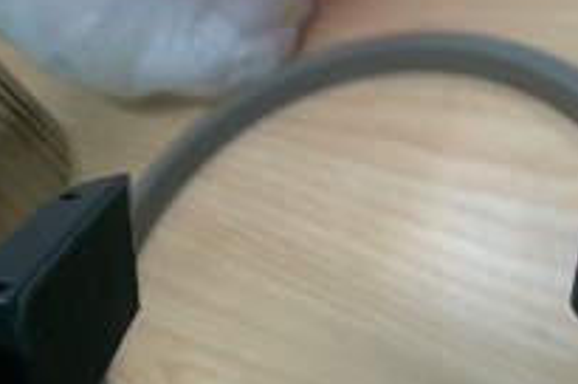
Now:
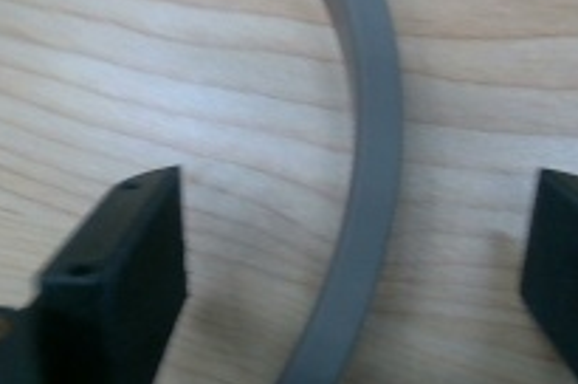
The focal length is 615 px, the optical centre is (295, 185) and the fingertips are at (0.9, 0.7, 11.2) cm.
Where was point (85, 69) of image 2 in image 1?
[460, 246]
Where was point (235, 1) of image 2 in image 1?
[570, 201]
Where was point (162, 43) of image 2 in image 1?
[514, 231]
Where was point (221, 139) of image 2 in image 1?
[561, 304]
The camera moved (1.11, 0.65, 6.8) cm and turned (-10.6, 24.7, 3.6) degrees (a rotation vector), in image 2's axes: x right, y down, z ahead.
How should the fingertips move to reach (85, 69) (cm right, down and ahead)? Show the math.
In image 1: (460, 246)
Lens distortion: small
Corrected for the turn = (460, 246) rotated by (10.6, -24.7, -3.6) degrees = (189, 128)
Disparity in x = 189 - 85 = 104 px
Pixels from centre = 189 - 295 = -106 px
Depth = (focal length · move right - pixels from centre · move ahead) / disparity = (615 · 1.11 - (-106) · 6.8) / 104 = (682.65 - (-720.8)) / 104 = 1403.45 / 104 = 13.5 cm
Right of the camera = (x - centre x) · depth / focal length = (85 - 295) · 13.5 / 615 = -4.6 cm
Down from the camera = (y - centre y) · depth / focal length = (69 - 185) · 13.5 / 615 = -2.5 cm
Offset = (right, down, depth) - fingertips = (-4.6, -2.5, 13.5) - (0.9, 0.7, 11.2) = (-5.5, -3.2, 2.3) cm
Would the fingertips close on that exact spot? no
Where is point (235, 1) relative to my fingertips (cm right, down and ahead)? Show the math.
In image 1: (570, 201)
Lens distortion: small
Corrected for the turn = (570, 201) rotated by (10.6, -24.7, -3.6) degrees = (287, 80)
Disparity in y = 80 - 1 = 79 px
Pixels from centre = 80 - 185 = -105 px
Depth = (focal length · move down - pixels from centre · move ahead) / disparity = (615 · 0.65 - (-105) · 6.8) / 79 = (399.75 - (-714)) / 79 = 1113.75 / 79 = 14.1 cm
Right of the camera = (x - centre x) · depth / focal length = (235 - 295) · 14.1 / 615 = -1.4 cm
Down from the camera = (y - centre y) · depth / focal length = (1 - 185) · 14.1 / 615 = -4.2 cm
Offset = (right, down, depth) - fingertips = (-1.4, -4.2, 14.1) - (0.9, 0.7, 11.2) = (-2.3, -4.9, 2.9) cm
Would the fingertips close on that exact spot? no
